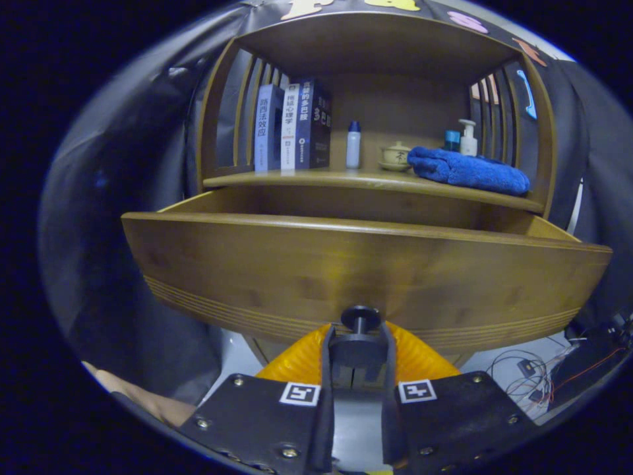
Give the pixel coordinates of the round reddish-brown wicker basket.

I can't spot any round reddish-brown wicker basket.

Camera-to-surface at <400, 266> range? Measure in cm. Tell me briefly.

13.2 cm or so.

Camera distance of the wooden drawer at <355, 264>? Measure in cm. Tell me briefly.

About 14.0 cm.

